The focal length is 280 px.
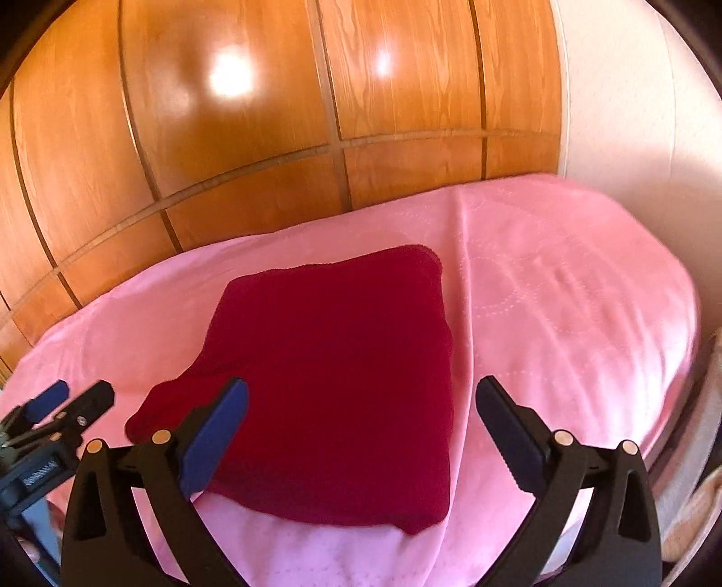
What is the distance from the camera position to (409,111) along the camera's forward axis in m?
0.487

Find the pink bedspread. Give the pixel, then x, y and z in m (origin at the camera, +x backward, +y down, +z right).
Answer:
[563,294], at (-0.293, -0.006, 0.267)

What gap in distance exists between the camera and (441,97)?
0.482 m

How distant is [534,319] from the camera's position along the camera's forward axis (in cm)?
27.4

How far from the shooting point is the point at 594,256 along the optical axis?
1.074ft

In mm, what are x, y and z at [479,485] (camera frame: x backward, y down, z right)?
(-162, 142, 91)

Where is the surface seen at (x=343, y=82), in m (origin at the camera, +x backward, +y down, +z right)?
(-0.418, -0.419, -0.033)

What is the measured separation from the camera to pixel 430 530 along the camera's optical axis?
0.465 feet

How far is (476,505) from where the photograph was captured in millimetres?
150

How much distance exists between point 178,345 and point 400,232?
0.383m

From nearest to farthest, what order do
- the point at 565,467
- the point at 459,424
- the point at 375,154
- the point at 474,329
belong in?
the point at 565,467, the point at 459,424, the point at 474,329, the point at 375,154

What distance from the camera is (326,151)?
1.628ft

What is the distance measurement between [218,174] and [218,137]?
7.5cm

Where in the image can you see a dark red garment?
[342,384]

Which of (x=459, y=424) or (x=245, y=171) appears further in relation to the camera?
(x=245, y=171)

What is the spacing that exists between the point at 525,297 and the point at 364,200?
1.318ft

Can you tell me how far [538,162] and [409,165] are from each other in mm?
471

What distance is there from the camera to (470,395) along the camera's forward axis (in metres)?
0.223

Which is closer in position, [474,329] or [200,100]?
[474,329]

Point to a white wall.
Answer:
(632, 113)
